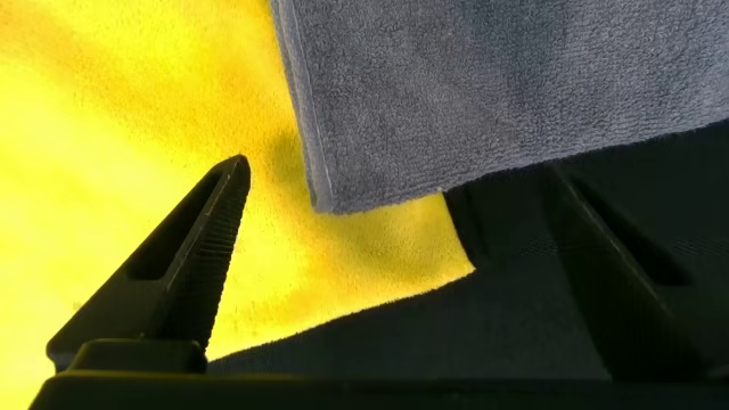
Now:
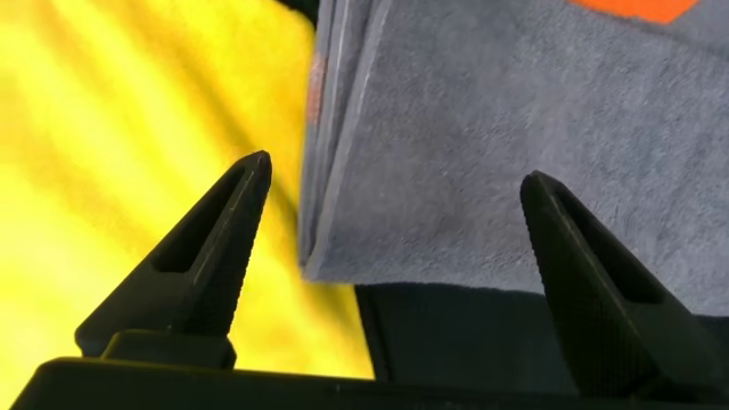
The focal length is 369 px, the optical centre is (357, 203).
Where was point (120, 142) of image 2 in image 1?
out of view
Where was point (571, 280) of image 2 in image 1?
on the gripper
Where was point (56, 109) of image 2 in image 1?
out of view
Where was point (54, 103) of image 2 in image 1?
out of view
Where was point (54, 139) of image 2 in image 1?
out of view
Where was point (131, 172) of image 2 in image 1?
out of view
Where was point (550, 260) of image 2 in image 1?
on the gripper
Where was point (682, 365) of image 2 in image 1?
on the gripper
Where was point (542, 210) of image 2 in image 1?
on the gripper
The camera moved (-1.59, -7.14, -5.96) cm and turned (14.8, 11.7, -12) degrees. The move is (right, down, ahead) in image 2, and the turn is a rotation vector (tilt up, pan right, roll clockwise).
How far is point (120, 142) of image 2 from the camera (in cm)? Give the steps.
In image 1: out of view, so can't triangulate
Depth by eye ≈ 17.1 cm
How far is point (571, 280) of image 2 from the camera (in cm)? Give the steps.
In image 1: it moves with the camera, so can't triangulate
Depth by eye ≈ 9.5 cm
